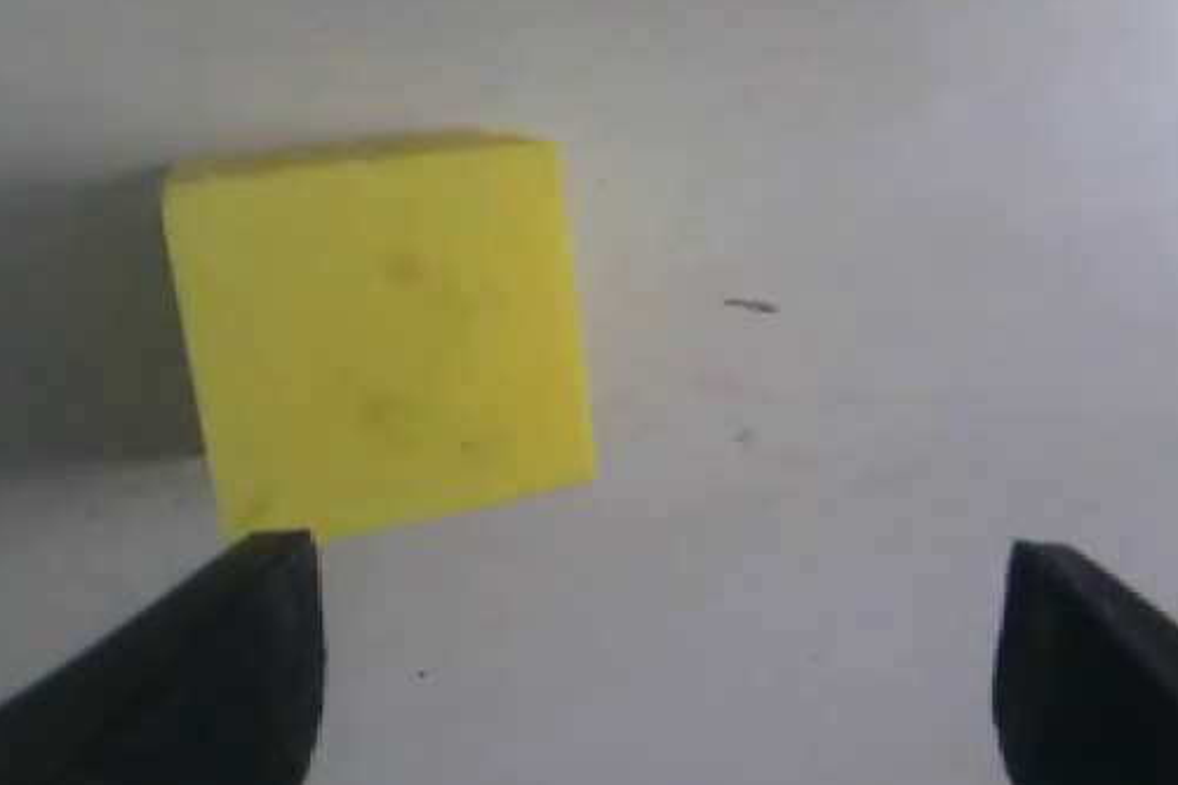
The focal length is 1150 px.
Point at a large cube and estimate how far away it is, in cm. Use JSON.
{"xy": [377, 297], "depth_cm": 17.8}
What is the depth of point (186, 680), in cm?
8.8
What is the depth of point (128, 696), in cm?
8.3
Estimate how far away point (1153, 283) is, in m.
0.306
